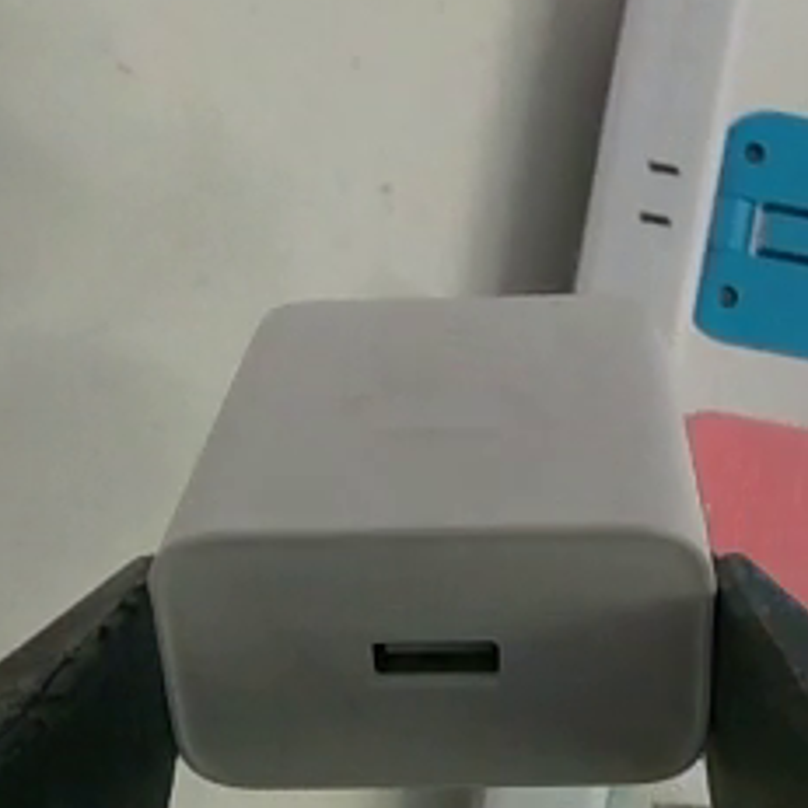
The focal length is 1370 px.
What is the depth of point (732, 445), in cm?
36.6
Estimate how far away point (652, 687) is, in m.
0.132
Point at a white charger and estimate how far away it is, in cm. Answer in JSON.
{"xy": [435, 564], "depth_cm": 12.7}
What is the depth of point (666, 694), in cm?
13.3
